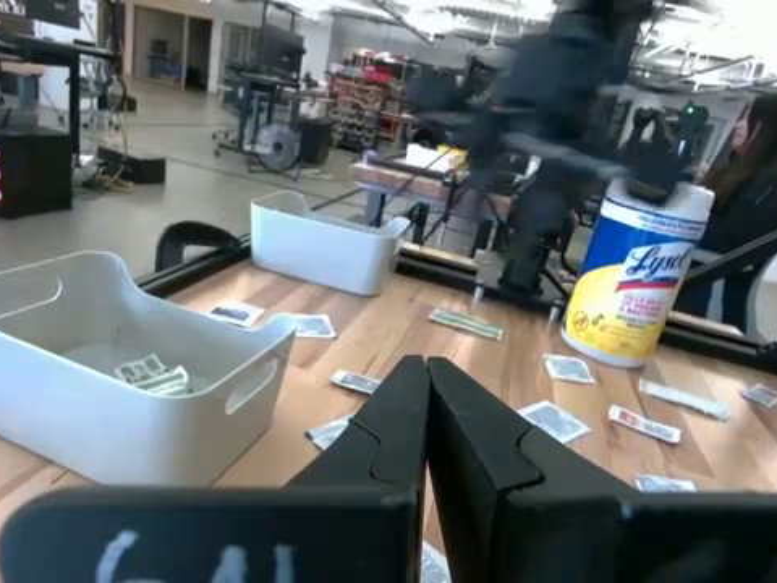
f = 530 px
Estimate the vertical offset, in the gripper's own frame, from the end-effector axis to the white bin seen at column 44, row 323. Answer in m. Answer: You'd move 0.094 metres down.
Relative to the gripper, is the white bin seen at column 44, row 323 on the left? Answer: yes
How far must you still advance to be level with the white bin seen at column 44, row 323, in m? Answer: I'd say 0.262 metres.
